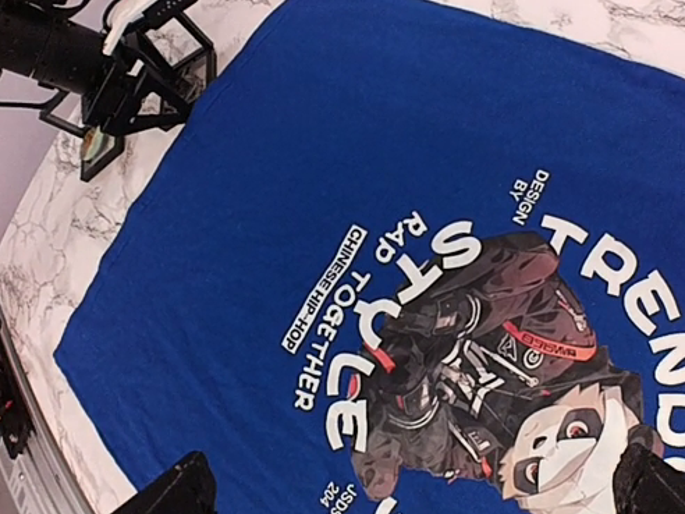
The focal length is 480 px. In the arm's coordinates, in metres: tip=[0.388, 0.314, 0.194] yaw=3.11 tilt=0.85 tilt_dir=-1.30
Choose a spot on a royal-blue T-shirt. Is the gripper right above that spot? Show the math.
Royal-blue T-shirt: at (444, 254)
Spot straight below the gripper: (512, 435)
Error right in the picture: about -0.032 m
Error up in the picture: about 0.107 m
Picture right, in the arm's axes = (cos(yaw), sin(yaw)) = (cos(3.11), sin(3.11)) = (-1.000, 0.032)
Picture up, in the arm's axes = (-sin(yaw), cos(yaw)) = (-0.032, -1.000)
Move = error right * picture right + error up * picture up = -0.032 * (-1.000, 0.032) + 0.107 * (-0.032, -1.000) = (0.029, -0.108) m
Goal = tip + move = (0.388, 0.314) + (0.029, -0.108) = (0.417, 0.206) m
Length of the move = sqrt(0.029^2 + (-0.108)^2) = 0.112 m
Lined up (within 0.02 m)? 0.112 >= 0.02, so no
